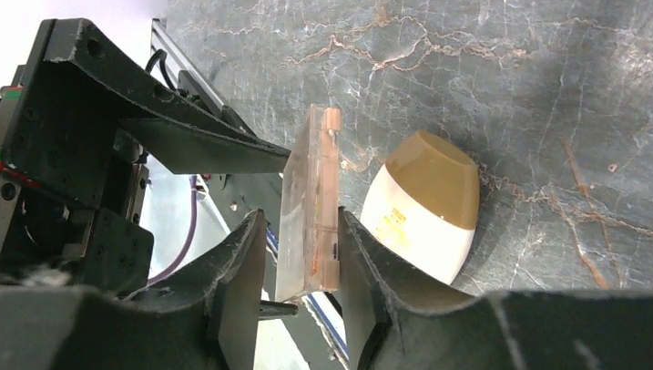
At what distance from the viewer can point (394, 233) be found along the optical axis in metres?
0.19

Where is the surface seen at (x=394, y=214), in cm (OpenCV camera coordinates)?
(3.2, 1.4, 19.1)

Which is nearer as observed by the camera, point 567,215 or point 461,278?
point 567,215

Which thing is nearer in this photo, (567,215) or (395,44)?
(567,215)

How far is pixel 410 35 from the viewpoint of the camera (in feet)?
0.68

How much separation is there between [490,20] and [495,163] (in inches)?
2.42

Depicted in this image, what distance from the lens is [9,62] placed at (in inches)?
22.81

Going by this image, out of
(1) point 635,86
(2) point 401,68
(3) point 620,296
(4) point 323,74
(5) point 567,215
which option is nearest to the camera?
(3) point 620,296

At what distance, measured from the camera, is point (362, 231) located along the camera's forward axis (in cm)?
12.0

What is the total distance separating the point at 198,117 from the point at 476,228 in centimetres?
13.8

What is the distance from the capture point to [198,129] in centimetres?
17.5

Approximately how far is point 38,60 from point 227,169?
0.326ft

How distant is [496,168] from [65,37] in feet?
0.59

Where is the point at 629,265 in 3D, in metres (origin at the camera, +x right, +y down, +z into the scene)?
(0.103, 0.027, 0.140)

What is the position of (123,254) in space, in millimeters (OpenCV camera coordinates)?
(-94, 32, 177)

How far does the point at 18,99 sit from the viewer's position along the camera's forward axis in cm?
12.5

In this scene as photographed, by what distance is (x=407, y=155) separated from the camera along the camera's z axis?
18.7 cm

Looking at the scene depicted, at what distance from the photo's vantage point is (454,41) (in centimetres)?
18.5

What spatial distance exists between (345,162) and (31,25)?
0.60 m

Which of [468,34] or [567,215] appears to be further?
[468,34]

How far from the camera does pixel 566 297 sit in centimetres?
3.4

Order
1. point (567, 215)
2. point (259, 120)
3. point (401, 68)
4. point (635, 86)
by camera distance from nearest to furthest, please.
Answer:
1. point (635, 86)
2. point (567, 215)
3. point (401, 68)
4. point (259, 120)

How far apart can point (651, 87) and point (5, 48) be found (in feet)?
2.50
